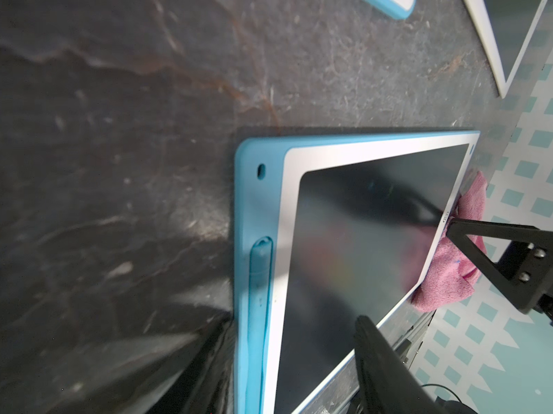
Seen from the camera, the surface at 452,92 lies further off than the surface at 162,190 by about 3.7 in.
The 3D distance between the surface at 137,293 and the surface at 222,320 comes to 1.4 in.
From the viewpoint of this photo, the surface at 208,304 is 3.4 in away.
